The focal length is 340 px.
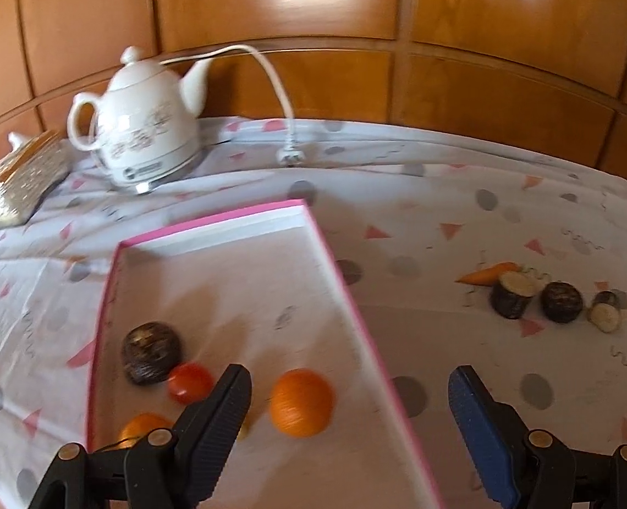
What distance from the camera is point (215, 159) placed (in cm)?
47.0

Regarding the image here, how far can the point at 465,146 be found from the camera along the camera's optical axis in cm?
45.8

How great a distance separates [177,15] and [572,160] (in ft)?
2.31

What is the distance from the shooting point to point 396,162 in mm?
433

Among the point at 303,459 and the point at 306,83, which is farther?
the point at 306,83

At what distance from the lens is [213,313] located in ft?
0.84

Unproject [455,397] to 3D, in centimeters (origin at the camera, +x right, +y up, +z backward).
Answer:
(4.5, -4.6, -9.5)

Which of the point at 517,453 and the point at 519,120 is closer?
the point at 517,453

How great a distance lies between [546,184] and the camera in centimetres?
36.2

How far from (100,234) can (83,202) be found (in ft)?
0.44

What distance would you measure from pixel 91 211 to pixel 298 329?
1.138 feet

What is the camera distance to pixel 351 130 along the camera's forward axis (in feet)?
1.57

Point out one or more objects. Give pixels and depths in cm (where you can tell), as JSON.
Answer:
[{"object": "dark round fruit", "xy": [152, 353], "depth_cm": 20.4}, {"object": "white kettle", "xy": [148, 127], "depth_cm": 37.7}, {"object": "patterned tissue box", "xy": [22, 182]}, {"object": "orange", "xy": [302, 402], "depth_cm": 16.6}, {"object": "pink tray", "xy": [278, 280], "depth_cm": 28.0}, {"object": "small red tomato", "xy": [190, 381], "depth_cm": 19.0}]

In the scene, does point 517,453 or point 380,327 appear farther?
point 380,327

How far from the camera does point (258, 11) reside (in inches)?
15.69

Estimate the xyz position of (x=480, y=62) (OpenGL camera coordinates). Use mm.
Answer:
(236, 290, -396)

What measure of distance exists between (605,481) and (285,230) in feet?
1.02

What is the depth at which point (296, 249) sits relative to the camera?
12.08 inches
